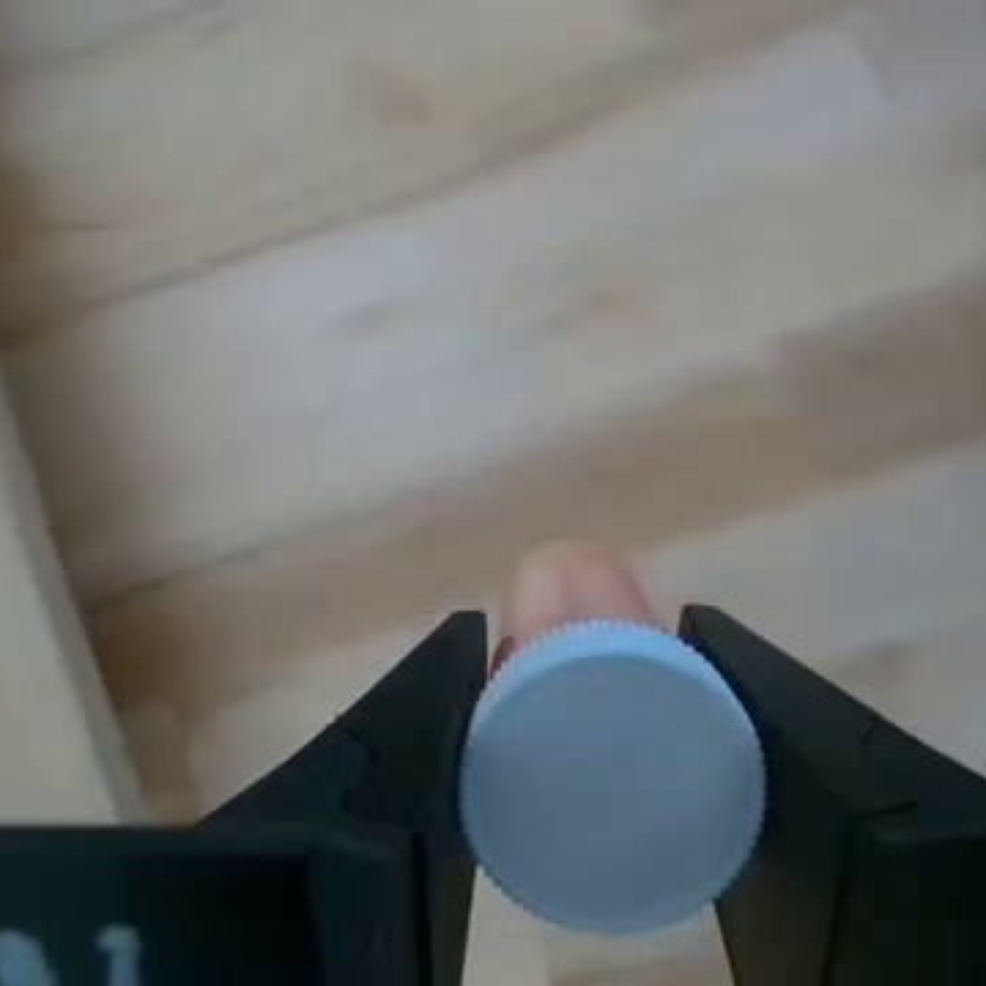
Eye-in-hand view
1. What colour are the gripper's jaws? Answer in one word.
Black
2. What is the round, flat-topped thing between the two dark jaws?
It looks like a plastic cap or lid, such as one on a bottle or jar.
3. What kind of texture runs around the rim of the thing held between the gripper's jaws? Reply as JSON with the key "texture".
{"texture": "ridged"}
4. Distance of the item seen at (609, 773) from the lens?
0.074 m
